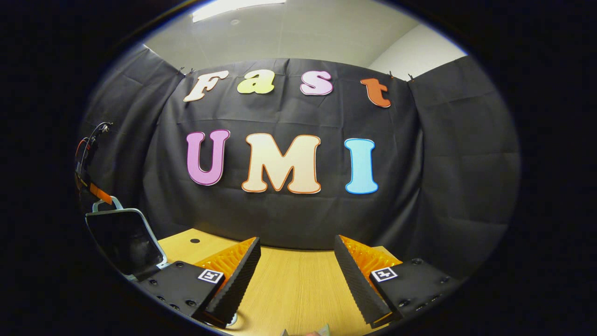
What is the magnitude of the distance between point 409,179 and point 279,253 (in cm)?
84.9

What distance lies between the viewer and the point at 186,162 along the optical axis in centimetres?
65.9

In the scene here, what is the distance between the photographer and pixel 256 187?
26.02 inches

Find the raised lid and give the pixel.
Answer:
[123, 238]

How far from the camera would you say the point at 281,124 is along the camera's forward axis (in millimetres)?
705

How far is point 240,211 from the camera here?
2.165ft

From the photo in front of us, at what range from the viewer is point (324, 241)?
66.1cm

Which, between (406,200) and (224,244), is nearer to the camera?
(224,244)

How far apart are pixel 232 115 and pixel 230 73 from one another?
0.471m

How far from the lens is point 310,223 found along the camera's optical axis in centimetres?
66.3

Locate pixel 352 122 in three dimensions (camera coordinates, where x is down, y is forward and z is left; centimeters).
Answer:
(-30.2, 72.3, -28.5)

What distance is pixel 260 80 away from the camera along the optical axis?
2.420 feet

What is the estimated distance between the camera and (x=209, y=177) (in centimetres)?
64.7

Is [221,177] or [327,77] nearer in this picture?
[221,177]

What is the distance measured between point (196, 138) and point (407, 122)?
1.276 meters

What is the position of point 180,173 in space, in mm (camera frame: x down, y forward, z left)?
(8, 652, 679)

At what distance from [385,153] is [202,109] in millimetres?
1100
